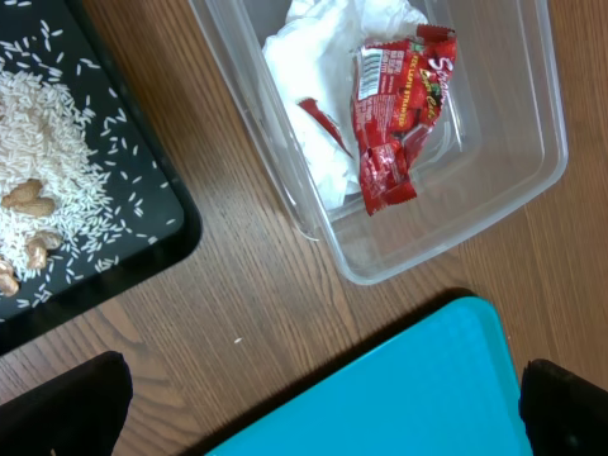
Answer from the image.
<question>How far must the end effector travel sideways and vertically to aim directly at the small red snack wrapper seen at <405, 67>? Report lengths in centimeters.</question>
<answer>5.1cm to the right and 4.9cm up</answer>
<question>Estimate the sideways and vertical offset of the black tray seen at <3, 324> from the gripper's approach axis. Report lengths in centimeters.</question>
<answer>21.9cm to the left and 10.7cm down</answer>
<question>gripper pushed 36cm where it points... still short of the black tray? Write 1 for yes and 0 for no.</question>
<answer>0</answer>
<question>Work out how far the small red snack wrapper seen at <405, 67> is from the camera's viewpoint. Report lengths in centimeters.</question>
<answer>26.7cm</answer>
